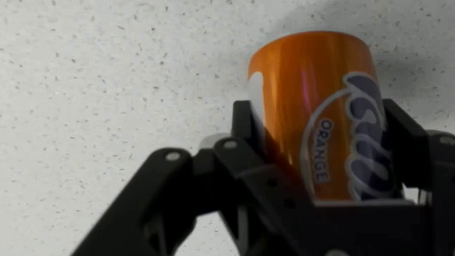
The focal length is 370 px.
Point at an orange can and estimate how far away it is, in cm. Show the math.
Position in the image: (318, 109)
Edges: (258, 125), (384, 110)
Span in the image = √((384 − 258)² + (125 − 110)²) = 127 px
Physical span ≈ 4.9 cm
Distance from the camera = focal length × physical span / span in the image = 370 × 4.9 / 127 = 14.3 cm
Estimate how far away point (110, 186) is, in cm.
29.3
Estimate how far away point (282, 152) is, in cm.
13.5
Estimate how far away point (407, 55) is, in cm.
21.5
